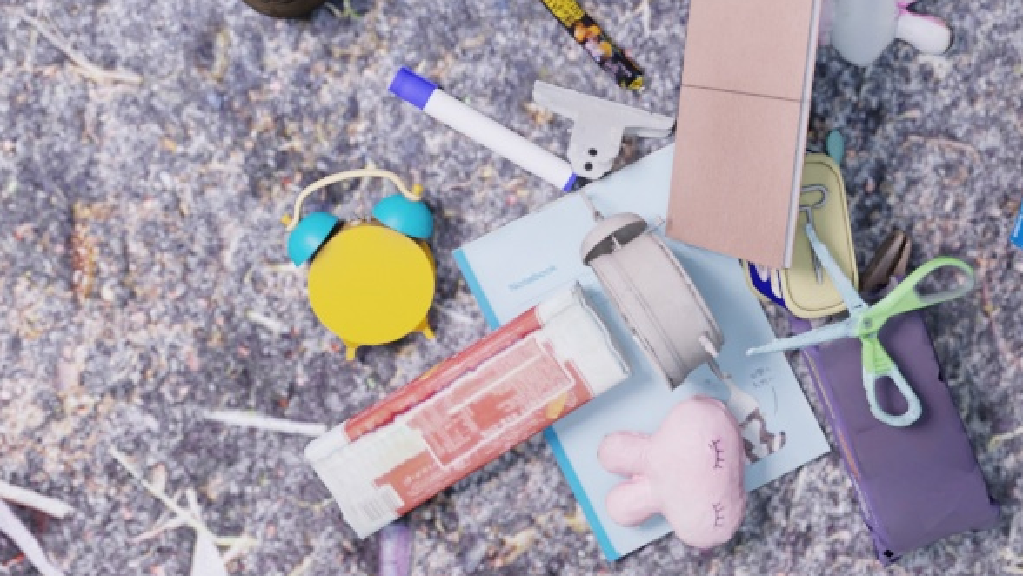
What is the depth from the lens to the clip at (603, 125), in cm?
110.2
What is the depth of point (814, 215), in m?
1.067
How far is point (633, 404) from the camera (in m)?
1.133
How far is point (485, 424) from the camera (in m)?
1.086
